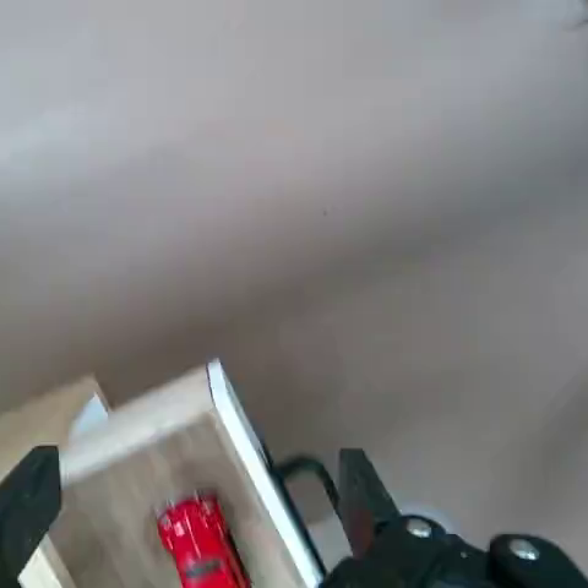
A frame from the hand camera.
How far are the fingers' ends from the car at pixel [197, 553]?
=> 199 millimeters.
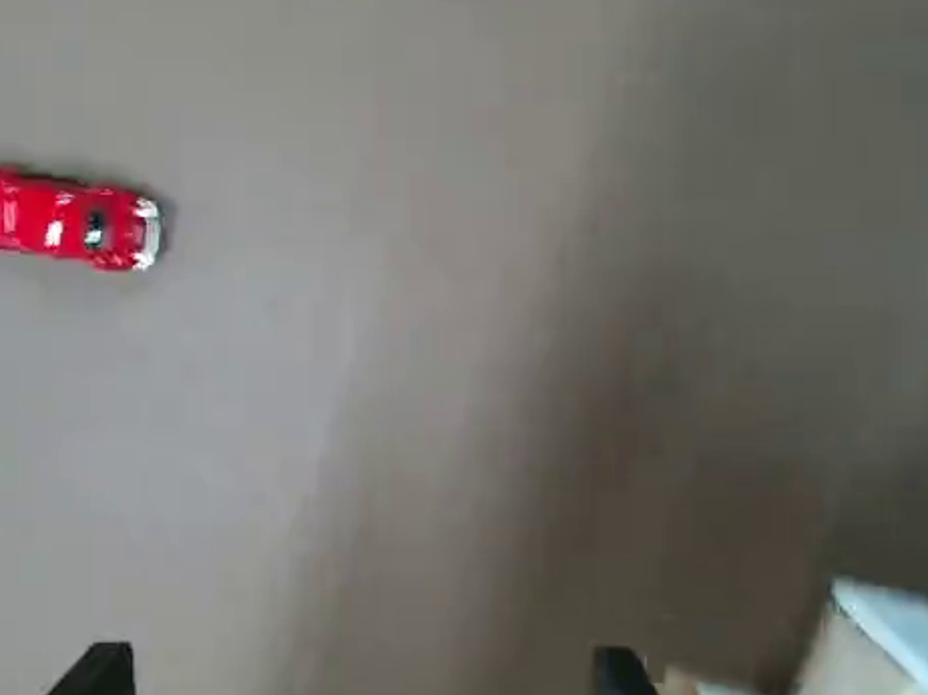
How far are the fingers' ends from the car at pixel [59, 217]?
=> 333 millimeters.
